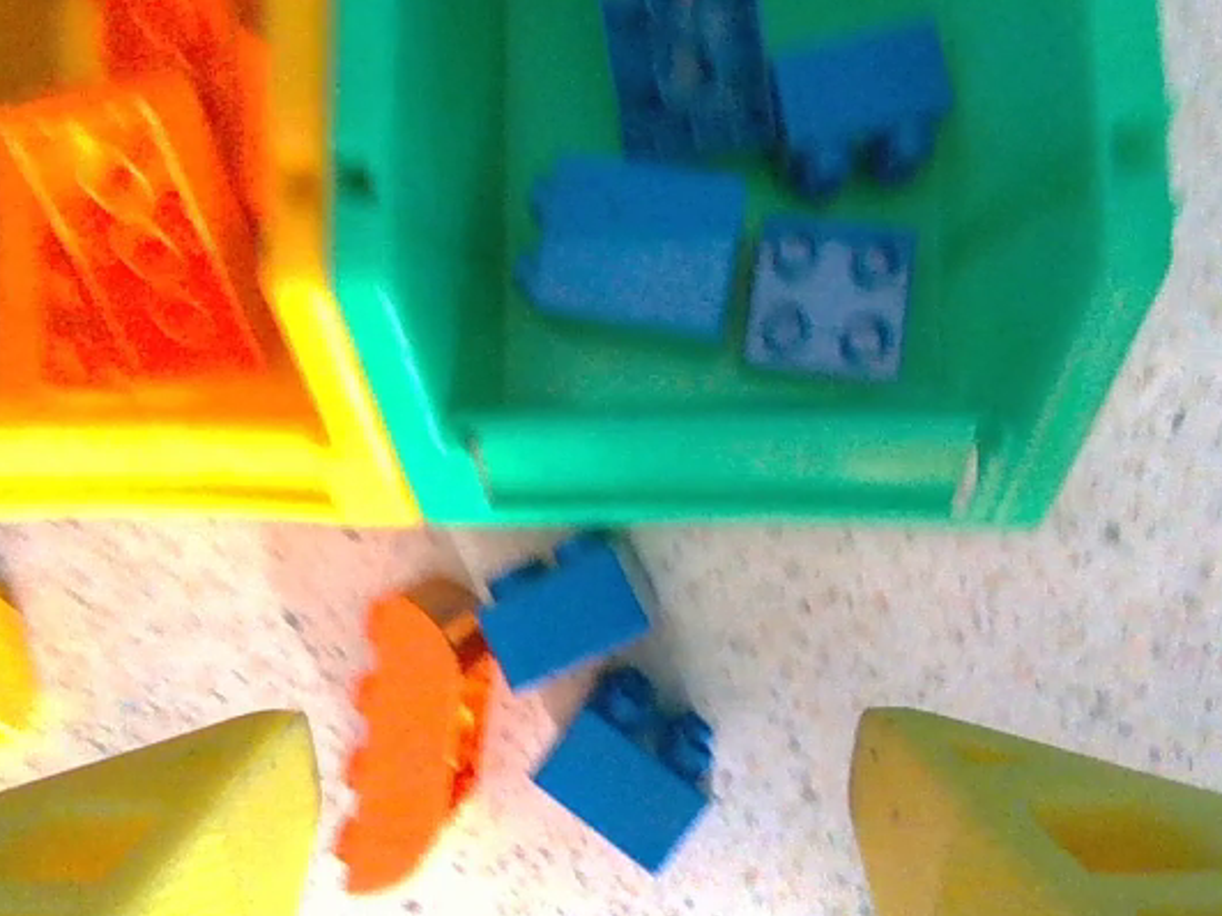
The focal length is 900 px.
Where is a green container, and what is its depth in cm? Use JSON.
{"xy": [528, 417], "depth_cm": 16.7}
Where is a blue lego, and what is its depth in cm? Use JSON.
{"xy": [629, 767], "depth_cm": 17.6}
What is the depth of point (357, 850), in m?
0.185
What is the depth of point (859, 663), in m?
0.200
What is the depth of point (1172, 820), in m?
0.067
